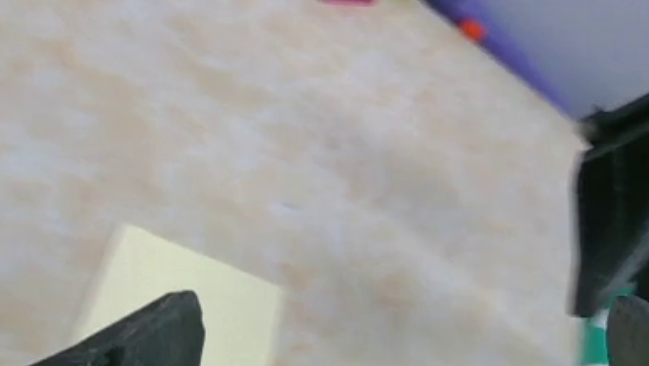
How far is the surface at (52, 246) from where the picture was taken?
41.5 cm
the depth at the surface at (596, 154)?
31.4 cm
Has the surface at (531, 224) got more than 30 cm of space between it and the camera?
yes
quick check: the surface at (84, 219) or the surface at (633, 127) closer to cam?
the surface at (633, 127)
distance from camera to the surface at (221, 131)?
53.0 cm
